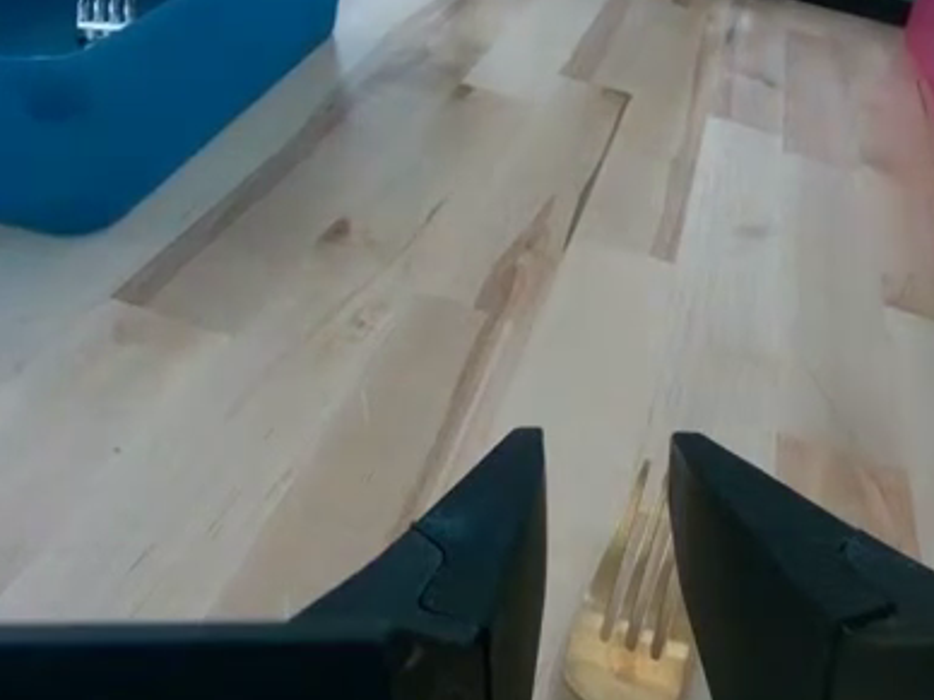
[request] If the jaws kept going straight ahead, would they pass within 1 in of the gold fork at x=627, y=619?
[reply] No
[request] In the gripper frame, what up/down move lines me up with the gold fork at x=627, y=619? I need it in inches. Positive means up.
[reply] -3.1
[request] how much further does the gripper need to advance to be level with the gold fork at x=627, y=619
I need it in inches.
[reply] 2.3
